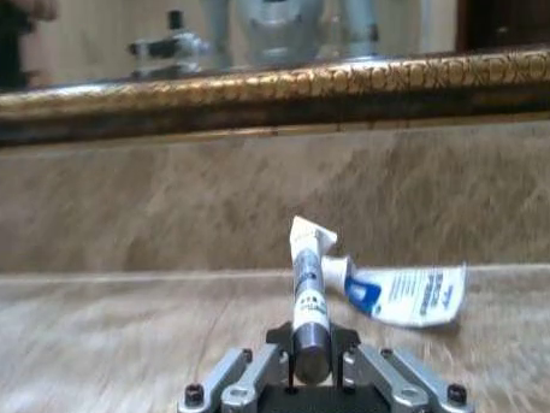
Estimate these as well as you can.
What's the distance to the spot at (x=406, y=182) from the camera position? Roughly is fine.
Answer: 0.43 m
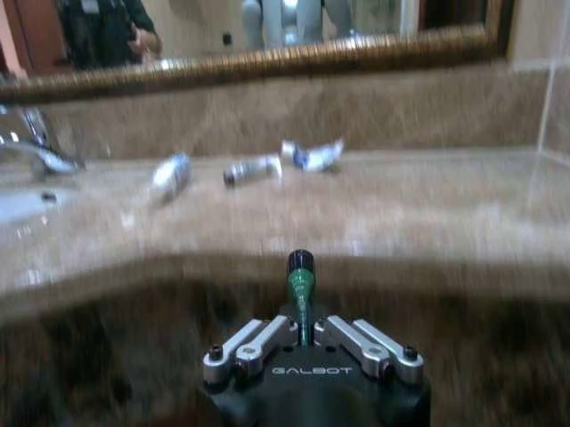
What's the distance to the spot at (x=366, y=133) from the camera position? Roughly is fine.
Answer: 0.64 m
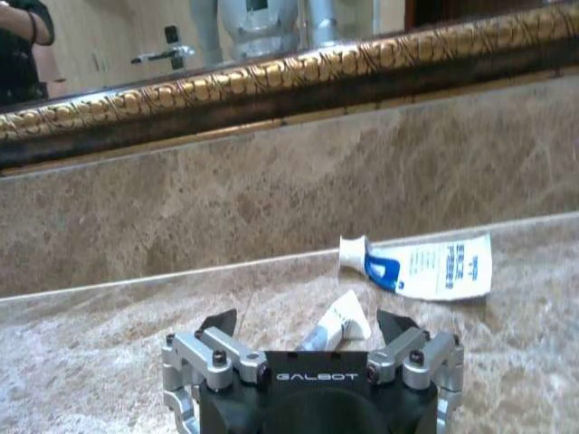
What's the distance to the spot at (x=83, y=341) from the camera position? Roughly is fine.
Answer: 0.31 m
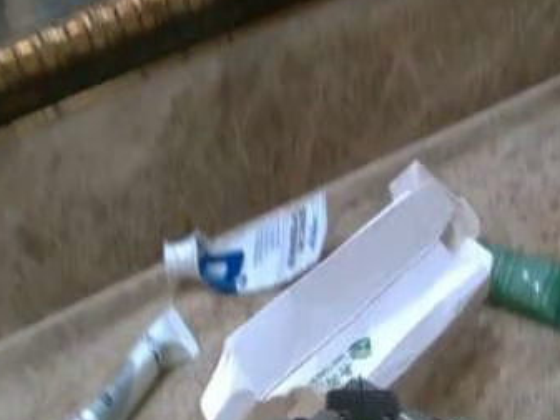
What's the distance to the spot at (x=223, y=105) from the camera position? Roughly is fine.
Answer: 0.48 m
